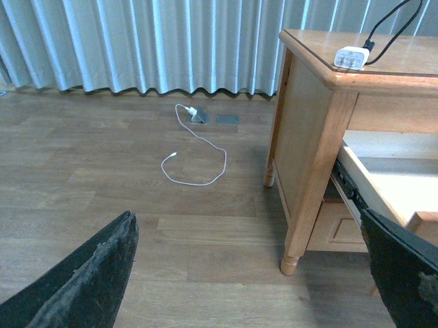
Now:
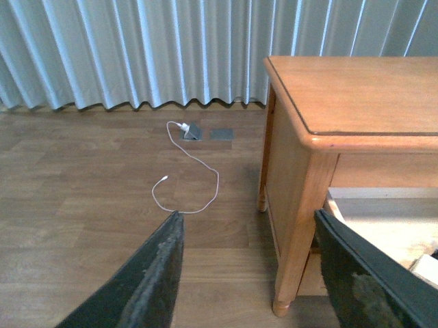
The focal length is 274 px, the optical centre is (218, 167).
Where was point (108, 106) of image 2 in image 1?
[115, 90]
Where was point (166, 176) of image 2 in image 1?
[175, 153]
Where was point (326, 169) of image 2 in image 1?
[346, 109]
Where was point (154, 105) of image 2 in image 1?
[161, 91]
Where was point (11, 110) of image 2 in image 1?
[20, 90]
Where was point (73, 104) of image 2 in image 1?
[80, 87]
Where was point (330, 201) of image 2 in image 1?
[346, 147]
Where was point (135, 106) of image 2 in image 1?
[143, 91]
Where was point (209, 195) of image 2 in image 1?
[217, 170]
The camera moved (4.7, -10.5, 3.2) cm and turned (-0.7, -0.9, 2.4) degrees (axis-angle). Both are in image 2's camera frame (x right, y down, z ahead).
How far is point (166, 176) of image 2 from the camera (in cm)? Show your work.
Match in image 1: (175, 153)
Lens distortion: small
With the camera's turn undone = (175, 153) rotated by (0.7, 0.9, -2.4) degrees = (179, 151)
Shift in y = 151 − 176 = -25 px
Pixels from centre = 151 − 167 = -16 px
Depth = (focal length × move down − pixels from centre × move ahead) / shift = (274 × (-10.5) − (-16) × 3.2) / (-25) = (-2877 − (-51.2)) / (-25) = -2825.8 / (-25) = 113.0 cm
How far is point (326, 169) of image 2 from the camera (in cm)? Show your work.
Match in image 1: (346, 109)
Lens distortion: small
With the camera's turn undone = (346, 109) rotated by (0.7, 0.9, -2.4) degrees = (349, 100)
Shift in y = 100 − 169 = -69 px
Pixels from centre = 100 − 167 = -67 px
Depth = (focal length × move down − pixels from centre × move ahead) / shift = (274 × (-10.5) − (-67) × 3.2) / (-69) = (-2877 − (-214.4)) / (-69) = -2662.6 / (-69) = 38.6 cm
